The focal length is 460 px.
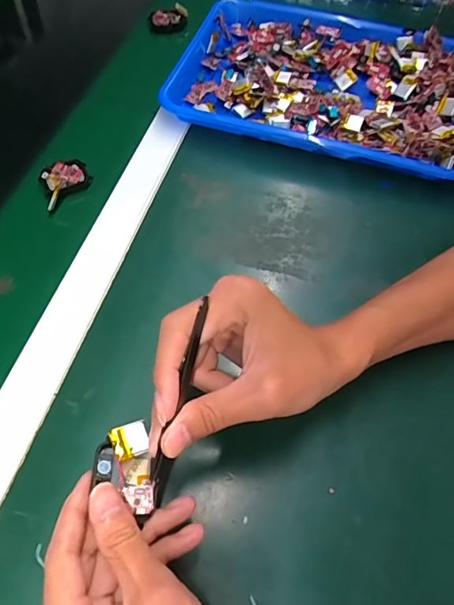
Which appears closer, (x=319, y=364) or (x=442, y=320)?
(x=319, y=364)

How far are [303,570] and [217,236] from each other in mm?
274

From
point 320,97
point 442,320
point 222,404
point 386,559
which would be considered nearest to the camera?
point 222,404

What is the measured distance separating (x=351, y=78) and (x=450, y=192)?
18.2cm

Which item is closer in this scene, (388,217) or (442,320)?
(442,320)

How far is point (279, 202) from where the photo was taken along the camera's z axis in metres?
0.455

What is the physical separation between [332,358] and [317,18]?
49.7 centimetres

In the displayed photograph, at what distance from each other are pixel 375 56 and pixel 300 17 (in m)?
0.112

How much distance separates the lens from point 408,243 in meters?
0.440

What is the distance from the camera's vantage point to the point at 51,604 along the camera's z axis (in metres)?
0.202

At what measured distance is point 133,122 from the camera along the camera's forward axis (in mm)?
539

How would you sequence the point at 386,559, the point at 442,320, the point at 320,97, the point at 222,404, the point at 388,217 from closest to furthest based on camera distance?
the point at 222,404, the point at 386,559, the point at 442,320, the point at 388,217, the point at 320,97

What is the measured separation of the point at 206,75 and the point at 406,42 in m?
0.248

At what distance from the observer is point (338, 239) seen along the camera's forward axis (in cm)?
43.5

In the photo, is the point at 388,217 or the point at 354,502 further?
the point at 388,217

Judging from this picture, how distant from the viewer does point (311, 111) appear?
0.506m

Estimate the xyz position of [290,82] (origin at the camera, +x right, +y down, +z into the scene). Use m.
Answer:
(0.073, -0.256, 0.543)

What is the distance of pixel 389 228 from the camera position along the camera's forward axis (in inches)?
17.58

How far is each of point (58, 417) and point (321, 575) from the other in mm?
204

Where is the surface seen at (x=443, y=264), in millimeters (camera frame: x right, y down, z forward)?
(162, -29, 357)

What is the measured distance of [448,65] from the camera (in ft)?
1.783

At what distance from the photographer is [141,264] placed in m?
0.400

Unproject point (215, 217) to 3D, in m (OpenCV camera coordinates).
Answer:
(-0.012, -0.081, 0.438)
